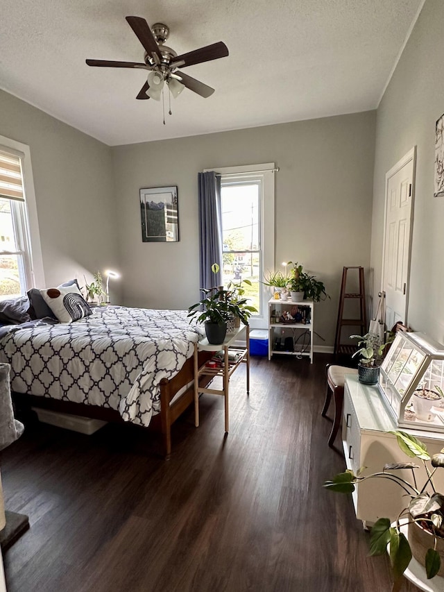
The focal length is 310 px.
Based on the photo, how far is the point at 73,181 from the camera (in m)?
3.99

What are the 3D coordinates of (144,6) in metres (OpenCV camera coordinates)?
(-0.51, -1.92, 2.06)

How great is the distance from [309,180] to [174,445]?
136 inches

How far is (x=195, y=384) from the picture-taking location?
2.48 metres

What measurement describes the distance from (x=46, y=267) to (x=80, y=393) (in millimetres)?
1943

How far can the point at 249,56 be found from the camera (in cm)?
262

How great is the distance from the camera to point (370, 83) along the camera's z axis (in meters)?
3.09

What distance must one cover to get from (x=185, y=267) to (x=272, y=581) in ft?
12.5

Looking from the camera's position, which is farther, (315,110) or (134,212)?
(134,212)

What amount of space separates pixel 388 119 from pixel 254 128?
170 cm

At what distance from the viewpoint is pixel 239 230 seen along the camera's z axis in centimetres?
439

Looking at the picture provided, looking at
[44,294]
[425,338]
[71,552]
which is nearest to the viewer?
[71,552]

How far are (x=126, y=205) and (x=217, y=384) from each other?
314 cm

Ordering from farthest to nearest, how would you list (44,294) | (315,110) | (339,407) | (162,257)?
(162,257), (315,110), (44,294), (339,407)

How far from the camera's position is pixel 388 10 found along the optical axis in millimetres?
2137

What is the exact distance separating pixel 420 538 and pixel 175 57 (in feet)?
9.36

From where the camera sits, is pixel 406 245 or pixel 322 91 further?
pixel 322 91

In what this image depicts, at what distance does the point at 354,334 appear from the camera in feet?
13.1

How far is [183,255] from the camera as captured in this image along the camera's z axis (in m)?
4.66

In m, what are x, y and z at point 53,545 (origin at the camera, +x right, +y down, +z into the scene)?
(-0.82, 1.21, 1.51)

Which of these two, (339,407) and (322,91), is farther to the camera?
(322,91)

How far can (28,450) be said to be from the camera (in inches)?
88.1

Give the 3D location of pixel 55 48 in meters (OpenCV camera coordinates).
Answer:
(-1.33, -1.96, 2.46)
